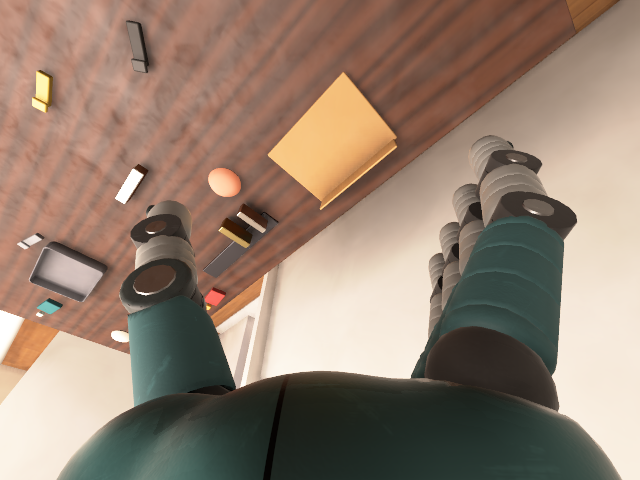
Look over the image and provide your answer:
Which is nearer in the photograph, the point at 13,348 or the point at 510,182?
the point at 510,182

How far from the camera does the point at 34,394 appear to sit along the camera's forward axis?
1.40 m

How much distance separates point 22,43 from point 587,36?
1.56 m

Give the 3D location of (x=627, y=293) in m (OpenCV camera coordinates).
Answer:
(0.608, 0.106, 0.546)

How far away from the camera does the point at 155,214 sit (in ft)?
0.42

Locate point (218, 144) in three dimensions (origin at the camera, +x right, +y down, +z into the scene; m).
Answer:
(-0.156, -0.147, 0.425)

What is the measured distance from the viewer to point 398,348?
33.37 inches

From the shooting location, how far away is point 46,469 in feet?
4.26

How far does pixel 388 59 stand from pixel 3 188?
0.66 metres

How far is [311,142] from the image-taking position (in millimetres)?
416

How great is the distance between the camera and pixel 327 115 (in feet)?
1.28

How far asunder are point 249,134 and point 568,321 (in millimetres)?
738

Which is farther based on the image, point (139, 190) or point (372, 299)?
point (372, 299)

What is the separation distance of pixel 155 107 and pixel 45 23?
13.4 cm

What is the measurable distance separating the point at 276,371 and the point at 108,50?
1.20 meters

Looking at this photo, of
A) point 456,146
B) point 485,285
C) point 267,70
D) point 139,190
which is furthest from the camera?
point 456,146

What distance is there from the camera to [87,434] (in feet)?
4.77

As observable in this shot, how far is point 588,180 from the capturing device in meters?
0.72

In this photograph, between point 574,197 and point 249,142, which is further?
point 574,197

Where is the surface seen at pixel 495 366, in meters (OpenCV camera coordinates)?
(0.026, 0.019, 0.041)

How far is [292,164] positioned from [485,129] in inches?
40.45

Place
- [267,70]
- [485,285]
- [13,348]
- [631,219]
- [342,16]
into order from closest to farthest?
[485,285], [342,16], [267,70], [631,219], [13,348]

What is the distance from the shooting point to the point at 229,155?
436 mm
